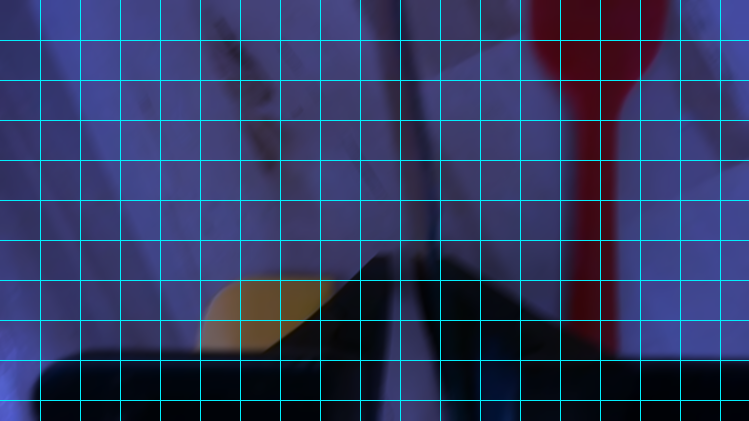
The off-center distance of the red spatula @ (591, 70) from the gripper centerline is 1.8in right.
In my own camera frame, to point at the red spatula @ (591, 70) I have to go up.
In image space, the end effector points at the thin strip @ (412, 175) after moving up.
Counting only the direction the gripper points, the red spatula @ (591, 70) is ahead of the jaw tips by 0.3in.
